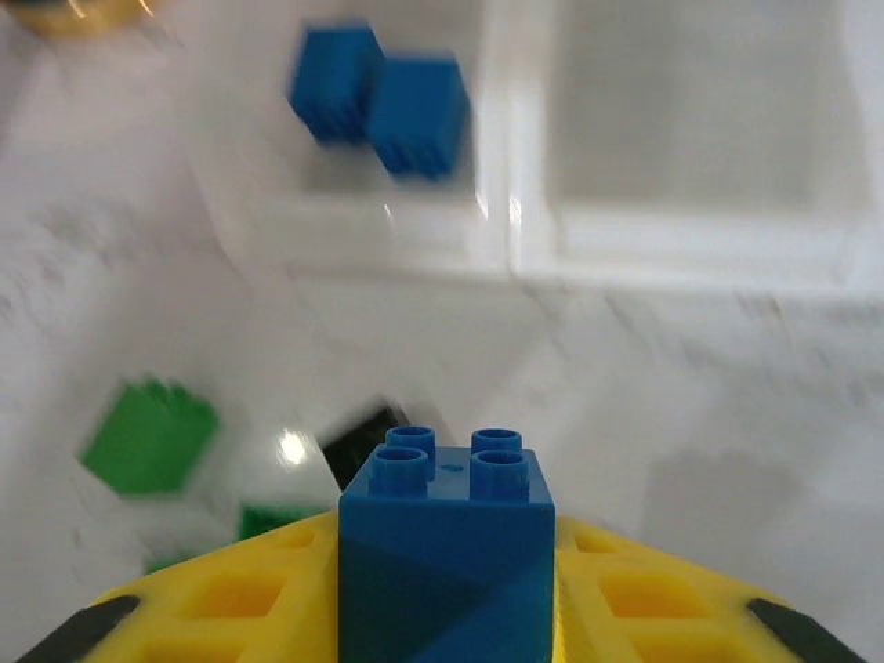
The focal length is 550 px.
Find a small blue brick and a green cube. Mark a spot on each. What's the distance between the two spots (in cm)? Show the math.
Small blue brick: at (419, 113), depth ≈ 21.7 cm
Green cube: at (158, 428), depth ≈ 21.7 cm
Gap in the image plane ≈ 16.4 cm
Depth gap = 21.7 - 21.7 = 0.0 cm
Total distance = √(gap in the image plane² + depth gap²) = √(16.4² + 0.0²) = 16.4 cm
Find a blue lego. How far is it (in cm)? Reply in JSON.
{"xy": [446, 558], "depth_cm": 7.5}
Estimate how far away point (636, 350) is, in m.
0.213
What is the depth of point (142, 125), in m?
0.296
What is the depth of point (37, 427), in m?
0.268
